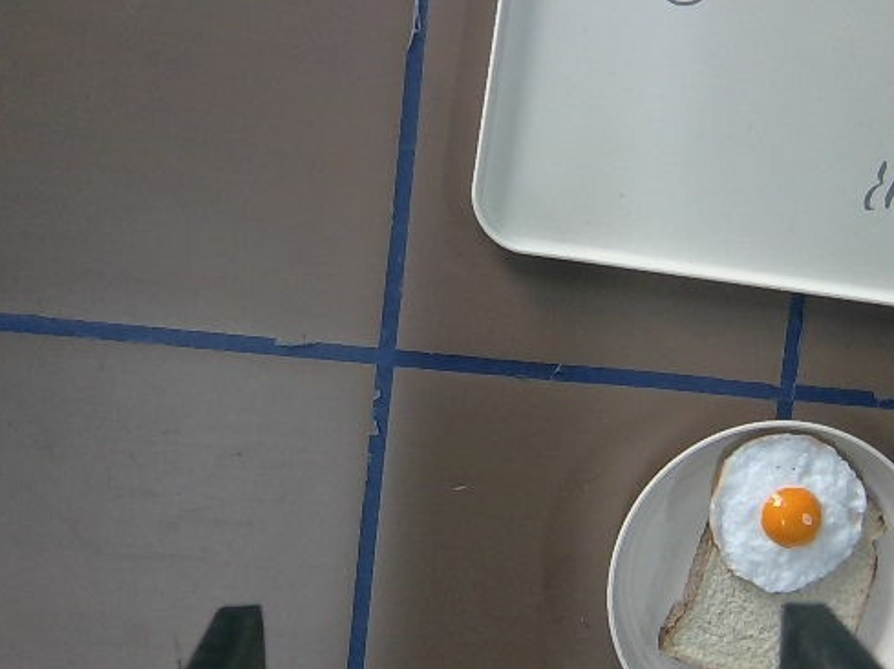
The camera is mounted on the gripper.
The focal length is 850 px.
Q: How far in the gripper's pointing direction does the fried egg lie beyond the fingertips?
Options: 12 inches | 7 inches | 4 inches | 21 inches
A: 12 inches
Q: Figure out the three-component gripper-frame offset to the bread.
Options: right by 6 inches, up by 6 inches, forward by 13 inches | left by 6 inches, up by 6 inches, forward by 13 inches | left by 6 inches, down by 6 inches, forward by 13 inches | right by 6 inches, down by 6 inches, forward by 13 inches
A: right by 6 inches, down by 6 inches, forward by 13 inches
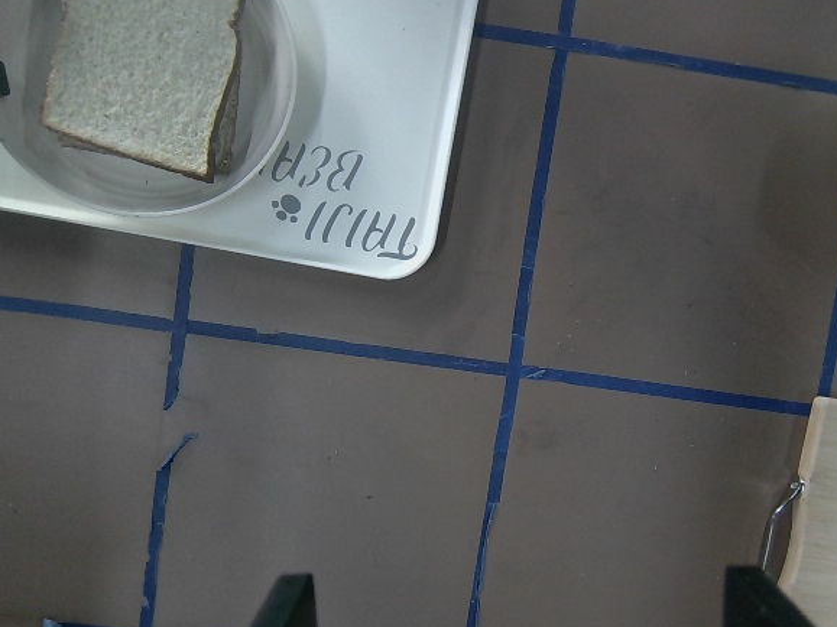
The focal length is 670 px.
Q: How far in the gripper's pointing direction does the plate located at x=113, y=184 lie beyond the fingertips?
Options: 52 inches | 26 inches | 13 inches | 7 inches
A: 13 inches
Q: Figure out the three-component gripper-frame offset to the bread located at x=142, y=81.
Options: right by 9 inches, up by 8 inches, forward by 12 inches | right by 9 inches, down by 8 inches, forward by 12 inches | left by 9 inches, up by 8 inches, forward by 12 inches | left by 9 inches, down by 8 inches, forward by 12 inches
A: left by 9 inches, up by 8 inches, forward by 12 inches
